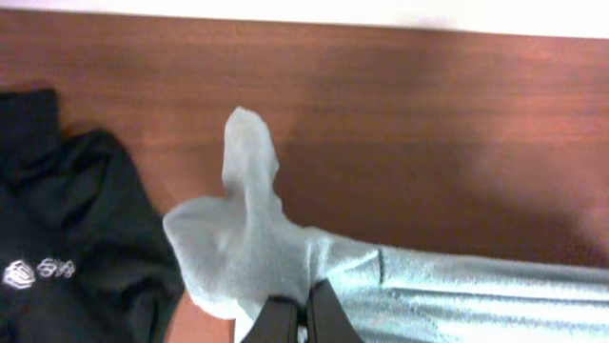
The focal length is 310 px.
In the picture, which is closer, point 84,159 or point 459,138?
point 84,159

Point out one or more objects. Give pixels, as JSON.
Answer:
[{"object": "shirt", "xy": [238, 249]}]

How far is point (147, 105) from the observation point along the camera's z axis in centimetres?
34.8

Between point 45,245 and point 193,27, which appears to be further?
point 193,27

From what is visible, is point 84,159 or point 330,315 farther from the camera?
point 84,159

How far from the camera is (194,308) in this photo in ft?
1.09

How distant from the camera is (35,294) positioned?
256mm

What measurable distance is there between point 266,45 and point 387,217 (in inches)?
10.01

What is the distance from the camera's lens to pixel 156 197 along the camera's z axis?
33.8 cm

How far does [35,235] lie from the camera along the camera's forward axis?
10.28 inches

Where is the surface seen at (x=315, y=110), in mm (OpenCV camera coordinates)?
(12, -74, 374)

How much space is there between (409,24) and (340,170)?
212 millimetres

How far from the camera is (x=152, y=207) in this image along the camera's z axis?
1.095 ft

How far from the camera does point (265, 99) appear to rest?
0.37 meters

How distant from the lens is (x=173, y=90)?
1.160 feet

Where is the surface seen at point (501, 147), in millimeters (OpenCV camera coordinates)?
(258, -33, 402)

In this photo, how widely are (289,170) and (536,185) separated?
326 millimetres

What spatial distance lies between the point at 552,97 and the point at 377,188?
28.5 centimetres
